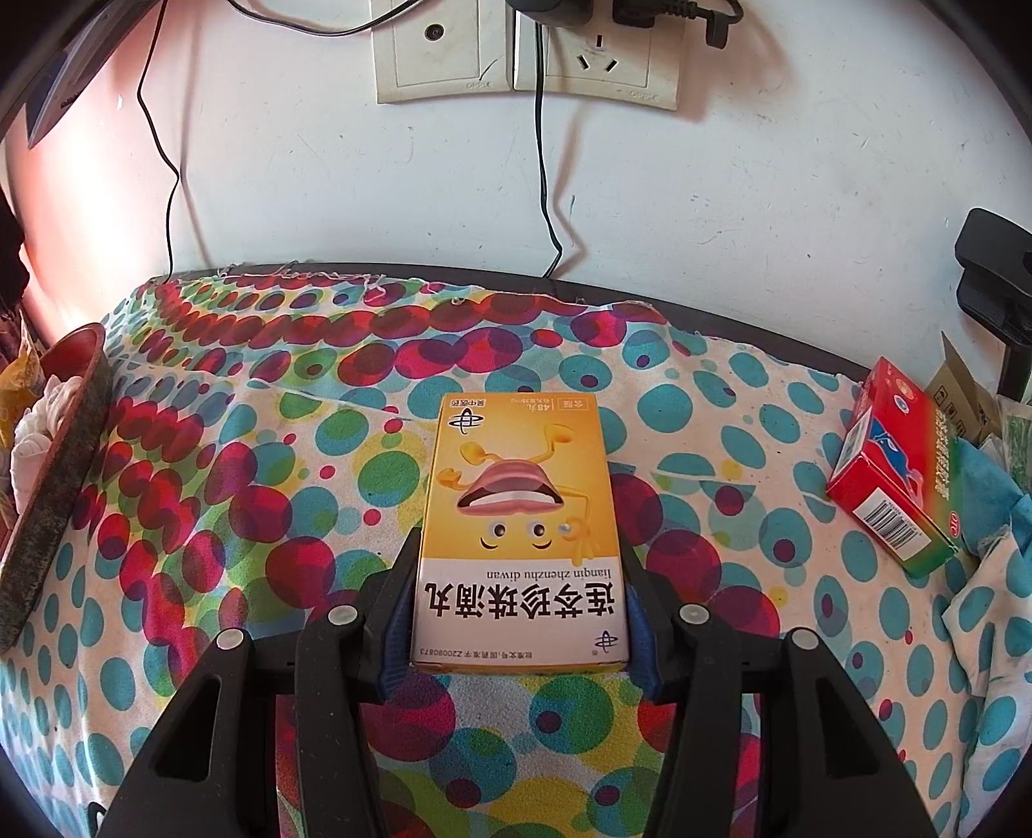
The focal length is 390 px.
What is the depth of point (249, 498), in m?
0.141
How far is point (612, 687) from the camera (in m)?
0.104
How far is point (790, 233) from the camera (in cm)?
17.6
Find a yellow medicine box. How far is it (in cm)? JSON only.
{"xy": [519, 528], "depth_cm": 10.4}
